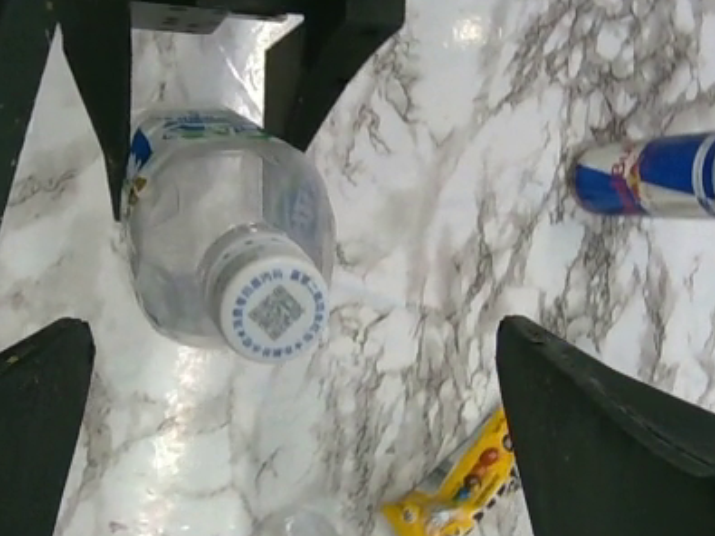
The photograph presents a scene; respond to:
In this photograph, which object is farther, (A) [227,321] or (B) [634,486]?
(A) [227,321]

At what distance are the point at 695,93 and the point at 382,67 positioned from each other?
0.255 metres

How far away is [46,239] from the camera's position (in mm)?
406

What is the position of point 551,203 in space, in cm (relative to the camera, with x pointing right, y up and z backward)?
(13.8, 4.6, -51.3)

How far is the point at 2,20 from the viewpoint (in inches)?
15.29

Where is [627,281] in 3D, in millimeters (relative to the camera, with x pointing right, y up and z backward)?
(201, -10, -541)

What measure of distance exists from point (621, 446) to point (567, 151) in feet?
1.486

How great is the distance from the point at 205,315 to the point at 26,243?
0.249 metres

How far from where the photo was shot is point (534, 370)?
0.124 m

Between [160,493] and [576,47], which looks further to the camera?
[576,47]

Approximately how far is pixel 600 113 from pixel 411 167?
0.503ft

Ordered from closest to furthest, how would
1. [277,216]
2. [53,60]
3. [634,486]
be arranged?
[634,486], [277,216], [53,60]

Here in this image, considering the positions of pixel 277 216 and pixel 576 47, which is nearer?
pixel 277 216

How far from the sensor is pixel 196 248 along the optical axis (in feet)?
0.662

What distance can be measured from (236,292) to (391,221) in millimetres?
310

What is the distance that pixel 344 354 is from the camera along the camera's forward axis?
473 millimetres

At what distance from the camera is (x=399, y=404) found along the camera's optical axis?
489 millimetres

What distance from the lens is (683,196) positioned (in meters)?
0.417

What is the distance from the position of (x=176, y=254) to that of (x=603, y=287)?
40.5 centimetres

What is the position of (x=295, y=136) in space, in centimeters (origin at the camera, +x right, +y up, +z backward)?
(-2.4, 5.1, -27.2)

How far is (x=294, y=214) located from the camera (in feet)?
0.702

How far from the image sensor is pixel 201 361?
442 millimetres

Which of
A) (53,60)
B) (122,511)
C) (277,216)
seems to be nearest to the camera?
(277,216)
